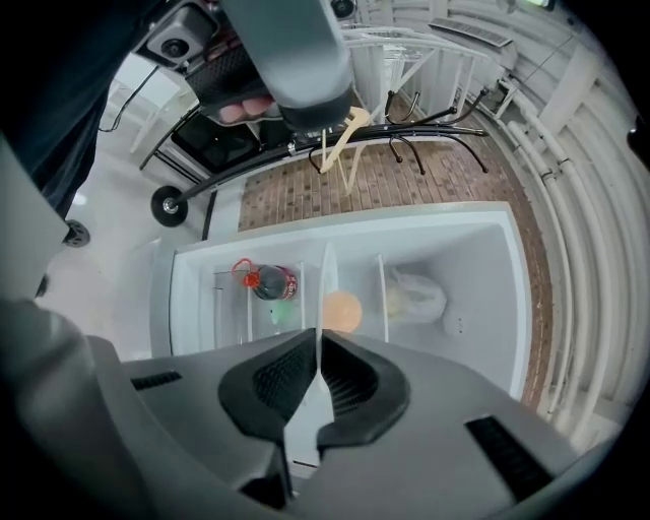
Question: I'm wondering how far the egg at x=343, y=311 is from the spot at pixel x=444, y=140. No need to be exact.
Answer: 136 centimetres.

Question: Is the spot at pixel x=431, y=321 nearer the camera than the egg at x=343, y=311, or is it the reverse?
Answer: The egg at x=343, y=311.

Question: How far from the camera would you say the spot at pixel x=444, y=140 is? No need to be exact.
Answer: 77 centimetres.

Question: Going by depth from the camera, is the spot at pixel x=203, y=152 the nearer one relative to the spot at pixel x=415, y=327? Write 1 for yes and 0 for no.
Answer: 0

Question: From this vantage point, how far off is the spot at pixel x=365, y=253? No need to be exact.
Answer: 37 centimetres.

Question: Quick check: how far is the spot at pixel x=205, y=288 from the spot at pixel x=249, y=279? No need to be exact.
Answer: 20 centimetres.

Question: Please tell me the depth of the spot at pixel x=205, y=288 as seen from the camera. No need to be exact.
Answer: 41 centimetres.

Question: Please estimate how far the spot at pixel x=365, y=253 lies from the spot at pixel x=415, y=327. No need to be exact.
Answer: 44 centimetres.

